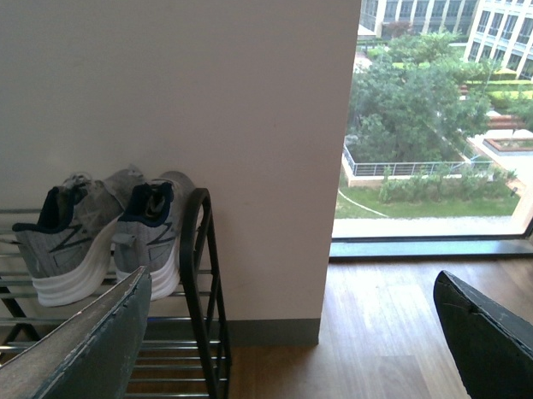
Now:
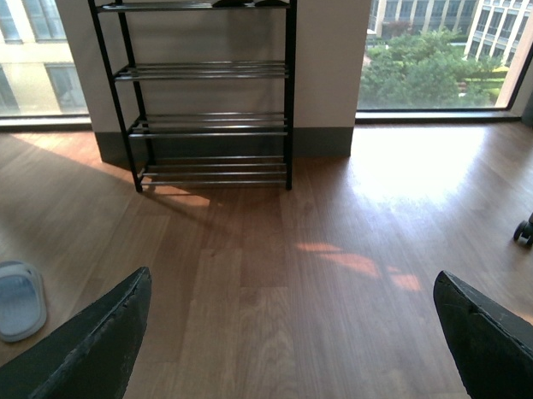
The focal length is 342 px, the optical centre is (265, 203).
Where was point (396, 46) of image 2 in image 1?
[396, 48]
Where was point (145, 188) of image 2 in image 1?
hidden
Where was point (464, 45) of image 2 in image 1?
[464, 46]
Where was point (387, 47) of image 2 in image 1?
[386, 49]
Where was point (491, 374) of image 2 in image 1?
on the gripper
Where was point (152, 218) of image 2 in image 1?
hidden
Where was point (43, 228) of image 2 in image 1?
hidden
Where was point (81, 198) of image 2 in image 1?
hidden
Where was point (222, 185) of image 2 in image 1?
hidden
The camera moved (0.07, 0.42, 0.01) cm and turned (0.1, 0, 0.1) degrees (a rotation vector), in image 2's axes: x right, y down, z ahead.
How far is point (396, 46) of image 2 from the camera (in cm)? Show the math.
Match in image 1: (396, 48)
Lens distortion: small
Corrected for the turn = (396, 48) rotated by (-0.1, 0, -0.1) degrees = (396, 48)
Parallax in y = 48 − 46 = 2 px, too small to triangulate
Depth by eye ≈ 152.1 cm
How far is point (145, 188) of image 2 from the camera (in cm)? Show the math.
Match in image 1: hidden, so can't triangulate
Depth by eye ≈ 112.5 cm
